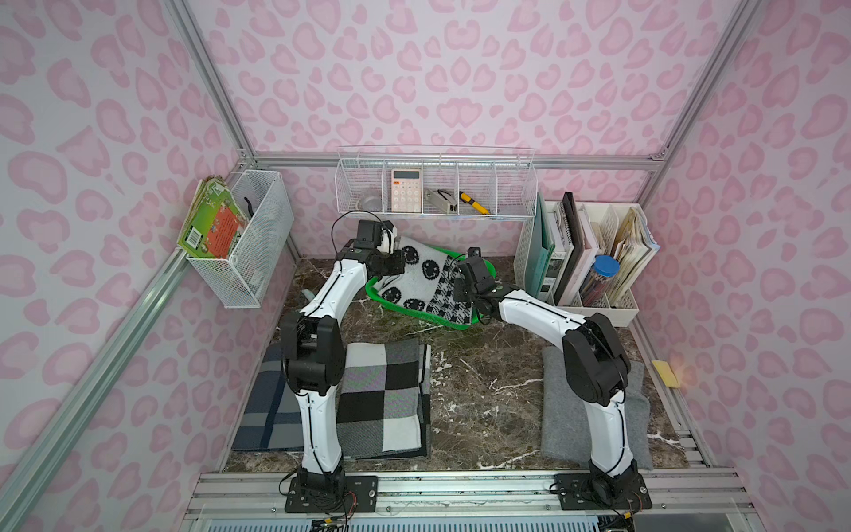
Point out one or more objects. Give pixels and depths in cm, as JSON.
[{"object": "yellow black utility knife", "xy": [478, 207], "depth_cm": 99.2}, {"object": "stack of magazines", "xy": [635, 244], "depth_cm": 88.8}, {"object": "grey stapler", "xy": [448, 204], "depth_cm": 91.3}, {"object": "blue lid pencil jar", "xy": [594, 292], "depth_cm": 98.1}, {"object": "pink calculator", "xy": [406, 182], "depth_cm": 96.4}]
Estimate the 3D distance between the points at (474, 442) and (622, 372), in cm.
42.3
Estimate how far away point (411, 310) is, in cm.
95.6
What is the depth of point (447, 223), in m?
1.17
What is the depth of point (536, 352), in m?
0.98
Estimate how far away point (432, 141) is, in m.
0.95
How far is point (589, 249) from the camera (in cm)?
81.8
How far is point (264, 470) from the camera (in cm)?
78.9
